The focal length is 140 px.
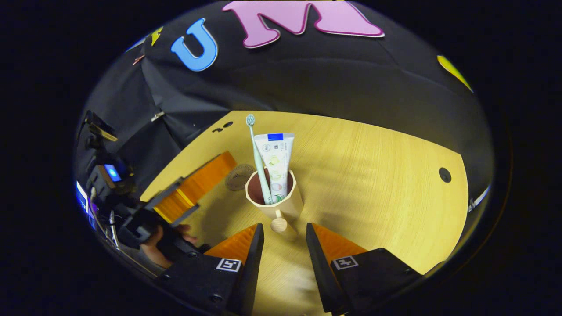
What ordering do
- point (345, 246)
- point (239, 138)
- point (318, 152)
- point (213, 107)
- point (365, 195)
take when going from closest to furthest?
point (345, 246)
point (365, 195)
point (318, 152)
point (239, 138)
point (213, 107)

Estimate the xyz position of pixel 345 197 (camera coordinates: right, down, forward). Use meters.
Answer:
(0.121, 0.076, 0.240)

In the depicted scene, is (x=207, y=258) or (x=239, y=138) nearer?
(x=207, y=258)

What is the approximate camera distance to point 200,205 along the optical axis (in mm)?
310

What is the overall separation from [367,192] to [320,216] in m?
0.107

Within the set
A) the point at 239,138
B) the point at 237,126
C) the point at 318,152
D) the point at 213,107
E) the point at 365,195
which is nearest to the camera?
the point at 365,195

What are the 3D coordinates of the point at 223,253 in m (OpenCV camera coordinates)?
(-0.044, 0.078, 0.077)

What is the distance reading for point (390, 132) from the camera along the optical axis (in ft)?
1.070

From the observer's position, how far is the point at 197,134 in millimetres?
876

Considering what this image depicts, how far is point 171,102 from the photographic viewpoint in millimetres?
647

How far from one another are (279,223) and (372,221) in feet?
0.555

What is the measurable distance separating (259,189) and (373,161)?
0.858 ft

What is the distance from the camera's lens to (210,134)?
2.042ft

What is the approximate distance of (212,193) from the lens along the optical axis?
0.332 m

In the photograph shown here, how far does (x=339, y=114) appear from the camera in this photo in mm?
417

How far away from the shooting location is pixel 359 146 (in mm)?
321

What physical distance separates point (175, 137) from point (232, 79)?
70.1 centimetres

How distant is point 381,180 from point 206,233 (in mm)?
399

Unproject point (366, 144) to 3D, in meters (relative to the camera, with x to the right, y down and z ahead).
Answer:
(0.223, -0.051, 0.320)

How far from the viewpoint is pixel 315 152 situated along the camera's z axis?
13.76 inches

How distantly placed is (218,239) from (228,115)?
0.727m

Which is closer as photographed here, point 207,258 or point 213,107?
point 207,258

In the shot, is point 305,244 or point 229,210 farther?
point 229,210
